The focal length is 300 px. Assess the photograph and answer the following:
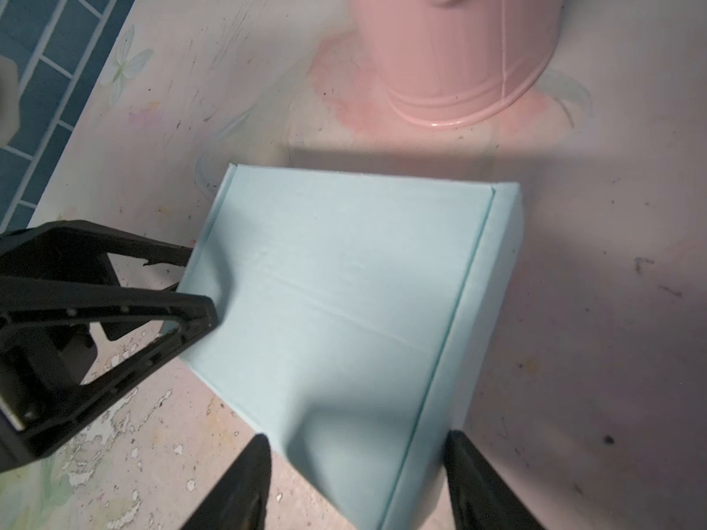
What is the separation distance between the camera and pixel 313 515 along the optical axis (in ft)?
0.48

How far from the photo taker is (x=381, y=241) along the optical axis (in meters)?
0.11

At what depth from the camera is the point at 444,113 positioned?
0.517 feet

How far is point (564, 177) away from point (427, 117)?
7.2 cm

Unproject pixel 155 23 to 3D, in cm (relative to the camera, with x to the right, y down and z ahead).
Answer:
(-24.1, -27.6, 37.7)

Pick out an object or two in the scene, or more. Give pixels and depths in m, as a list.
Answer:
- box (348, 294): 0.109 m

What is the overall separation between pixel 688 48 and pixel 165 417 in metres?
0.34

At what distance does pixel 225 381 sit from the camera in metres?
0.12

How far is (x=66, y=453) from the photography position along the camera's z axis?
254mm

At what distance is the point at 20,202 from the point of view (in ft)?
1.48

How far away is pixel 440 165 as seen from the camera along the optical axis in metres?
0.16

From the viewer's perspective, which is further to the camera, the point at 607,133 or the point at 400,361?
the point at 607,133

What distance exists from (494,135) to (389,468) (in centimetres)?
15.0

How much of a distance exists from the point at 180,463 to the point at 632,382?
249mm

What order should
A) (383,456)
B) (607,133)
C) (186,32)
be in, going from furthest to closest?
(186,32) → (607,133) → (383,456)

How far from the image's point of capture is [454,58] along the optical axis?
0.424ft

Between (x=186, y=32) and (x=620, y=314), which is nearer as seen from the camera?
(x=620, y=314)

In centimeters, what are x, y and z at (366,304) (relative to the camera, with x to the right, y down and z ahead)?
(0.5, 1.3, 10.4)
